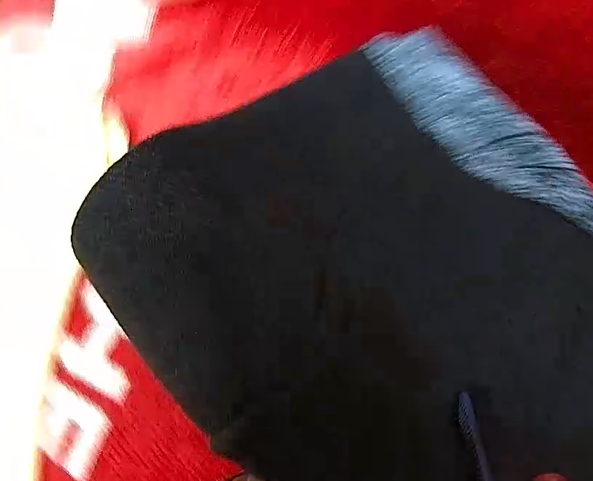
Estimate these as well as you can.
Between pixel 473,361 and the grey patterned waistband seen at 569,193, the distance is 8.5 centimeters.
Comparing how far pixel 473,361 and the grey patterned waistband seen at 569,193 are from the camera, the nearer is pixel 473,361.
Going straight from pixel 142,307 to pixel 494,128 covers 13.6 centimeters.
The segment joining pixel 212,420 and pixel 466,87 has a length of 14.7 centimeters.
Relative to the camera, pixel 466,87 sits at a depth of 16.1 centimeters.
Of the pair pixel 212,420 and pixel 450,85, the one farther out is pixel 450,85.
